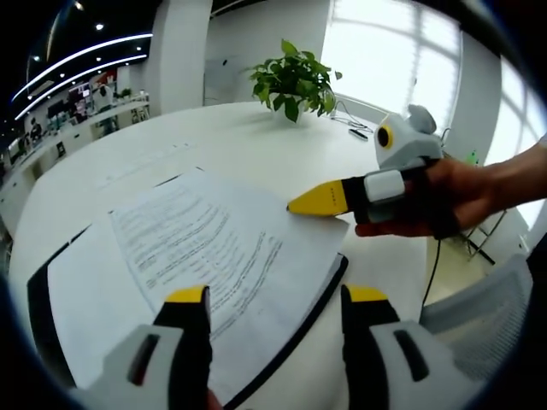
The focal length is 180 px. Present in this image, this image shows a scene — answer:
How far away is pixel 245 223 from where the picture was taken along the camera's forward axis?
8.92 inches

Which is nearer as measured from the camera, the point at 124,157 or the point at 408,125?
the point at 408,125

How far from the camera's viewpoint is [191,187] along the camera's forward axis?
27.4 cm

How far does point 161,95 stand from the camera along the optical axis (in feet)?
5.874

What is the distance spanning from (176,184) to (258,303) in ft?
0.776

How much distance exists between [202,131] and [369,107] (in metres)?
2.037

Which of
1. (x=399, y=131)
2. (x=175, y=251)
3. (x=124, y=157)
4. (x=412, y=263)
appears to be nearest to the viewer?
(x=399, y=131)

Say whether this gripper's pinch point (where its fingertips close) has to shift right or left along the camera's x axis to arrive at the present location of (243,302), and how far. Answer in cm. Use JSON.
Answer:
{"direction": "left", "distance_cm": 3.3}

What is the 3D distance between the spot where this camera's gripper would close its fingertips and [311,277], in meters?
0.067

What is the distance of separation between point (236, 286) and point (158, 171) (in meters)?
0.303

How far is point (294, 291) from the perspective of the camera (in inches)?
6.29

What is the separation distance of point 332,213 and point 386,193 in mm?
49

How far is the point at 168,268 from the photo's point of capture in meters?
0.159

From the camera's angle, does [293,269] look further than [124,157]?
No

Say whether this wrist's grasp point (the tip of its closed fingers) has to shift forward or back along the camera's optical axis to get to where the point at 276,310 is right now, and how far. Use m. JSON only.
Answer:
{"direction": "forward", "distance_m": 0.028}

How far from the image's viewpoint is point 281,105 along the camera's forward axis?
627mm

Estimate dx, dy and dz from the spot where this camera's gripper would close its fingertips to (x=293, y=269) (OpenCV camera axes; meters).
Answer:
(0.015, 0.009, 0.063)

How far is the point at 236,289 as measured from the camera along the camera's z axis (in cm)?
15.5

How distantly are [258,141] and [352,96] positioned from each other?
6.675 ft

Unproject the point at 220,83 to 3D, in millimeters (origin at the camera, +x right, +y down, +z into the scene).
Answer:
(-988, -2168, 2567)

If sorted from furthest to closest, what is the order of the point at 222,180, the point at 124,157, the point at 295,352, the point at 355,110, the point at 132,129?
the point at 355,110 → the point at 132,129 → the point at 124,157 → the point at 222,180 → the point at 295,352

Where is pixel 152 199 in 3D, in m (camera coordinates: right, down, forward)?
(-0.195, -0.009, 0.238)

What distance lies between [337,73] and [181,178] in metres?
0.744

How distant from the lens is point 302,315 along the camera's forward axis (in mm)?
141

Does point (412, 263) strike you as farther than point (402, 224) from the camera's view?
Yes

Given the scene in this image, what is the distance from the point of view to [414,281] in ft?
0.595

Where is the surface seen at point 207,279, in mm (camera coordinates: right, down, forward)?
(-68, 74, 159)
